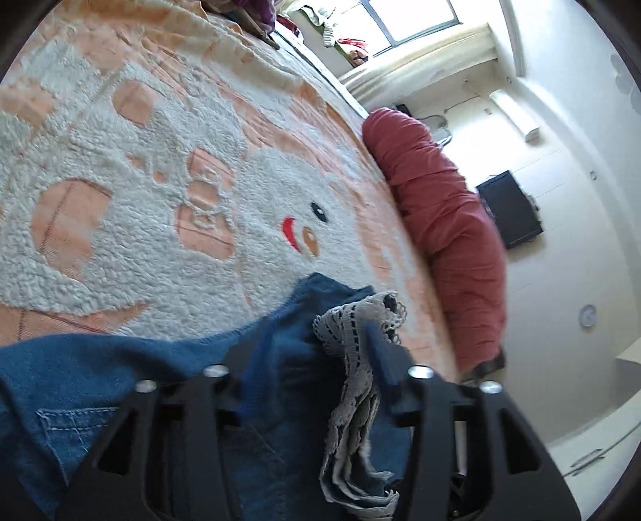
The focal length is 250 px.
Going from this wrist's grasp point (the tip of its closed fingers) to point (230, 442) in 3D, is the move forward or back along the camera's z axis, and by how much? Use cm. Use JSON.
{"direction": "back", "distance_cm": 4.2}

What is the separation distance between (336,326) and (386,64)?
308.0cm

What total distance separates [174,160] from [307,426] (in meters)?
0.20

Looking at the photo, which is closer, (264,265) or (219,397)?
(219,397)

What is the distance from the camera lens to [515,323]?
1.65 metres

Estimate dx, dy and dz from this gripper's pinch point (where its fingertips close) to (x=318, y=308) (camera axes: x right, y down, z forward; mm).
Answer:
(1, 0, 61)

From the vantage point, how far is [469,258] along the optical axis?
70.2 centimetres

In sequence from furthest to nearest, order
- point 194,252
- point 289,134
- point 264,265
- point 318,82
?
1. point 318,82
2. point 289,134
3. point 264,265
4. point 194,252

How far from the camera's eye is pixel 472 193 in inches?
28.21

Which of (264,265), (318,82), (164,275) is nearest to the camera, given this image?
(164,275)

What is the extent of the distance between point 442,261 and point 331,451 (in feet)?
2.65

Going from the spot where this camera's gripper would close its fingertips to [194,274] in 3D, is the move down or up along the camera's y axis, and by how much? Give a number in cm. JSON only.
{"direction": "up", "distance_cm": 2.9}

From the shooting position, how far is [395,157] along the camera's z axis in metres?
0.77

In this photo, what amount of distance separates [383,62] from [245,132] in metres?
2.90

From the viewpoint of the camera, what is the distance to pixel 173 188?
0.465ft

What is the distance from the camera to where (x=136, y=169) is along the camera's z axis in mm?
119

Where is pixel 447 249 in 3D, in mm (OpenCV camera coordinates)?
(442, -51, 756)

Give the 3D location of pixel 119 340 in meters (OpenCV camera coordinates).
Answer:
(-0.081, 0.031, 0.072)

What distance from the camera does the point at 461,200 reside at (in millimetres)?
689

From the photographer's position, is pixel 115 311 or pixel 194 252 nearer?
pixel 115 311

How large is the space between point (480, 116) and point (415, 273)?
3103 mm

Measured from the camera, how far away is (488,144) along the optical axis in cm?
213.1

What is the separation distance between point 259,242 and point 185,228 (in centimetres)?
6.6

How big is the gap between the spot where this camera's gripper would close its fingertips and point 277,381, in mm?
39

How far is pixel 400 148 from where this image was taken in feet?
2.47

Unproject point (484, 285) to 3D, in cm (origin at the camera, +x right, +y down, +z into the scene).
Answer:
(57.4, 7.3, 70.8)

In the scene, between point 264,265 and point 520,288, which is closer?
point 264,265
